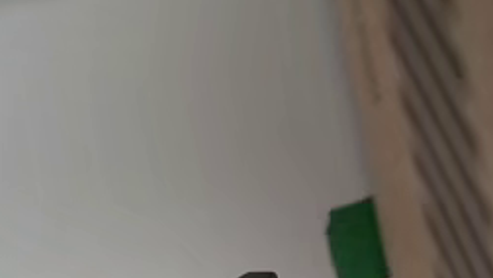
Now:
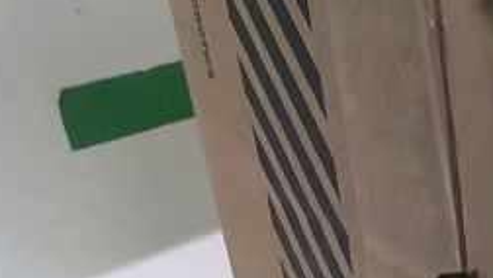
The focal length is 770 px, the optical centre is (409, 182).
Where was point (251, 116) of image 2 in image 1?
[415, 120]
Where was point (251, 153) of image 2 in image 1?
[415, 155]
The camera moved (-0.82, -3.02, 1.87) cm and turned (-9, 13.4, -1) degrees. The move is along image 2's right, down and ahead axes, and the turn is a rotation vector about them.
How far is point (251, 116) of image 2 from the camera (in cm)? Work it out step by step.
Match in image 1: (415, 120)
Lens distortion: small
Corrected for the turn = (415, 120) rotated by (9, -13.4, 1) degrees = (232, -10)
Disparity in y = -10 - 116 = -126 px
Pixels from centre = -10 - 182 = -192 px
Depth = (focal length * move down - pixels from centre * move ahead) / disparity = (770 * (-3.02) - (-192) * 1.87) / (-126) = (-2325.4 - (-359.04)) / (-126) = -1966.36 / (-126) = 15.6 cm
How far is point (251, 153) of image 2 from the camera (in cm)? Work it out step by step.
Match in image 1: (415, 155)
Lens distortion: small
Corrected for the turn = (415, 155) rotated by (9, -13.4, 1) degrees = (232, 28)
Disparity in y = 28 - 153 = -125 px
Pixels from centre = 28 - 182 = -154 px
Depth = (focal length * move down - pixels from centre * move ahead) / disparity = (770 * (-3.02) - (-154) * 1.87) / (-125) = (-2325.4 - (-287.98)) / (-125) = -2037.42 / (-125) = 16.3 cm
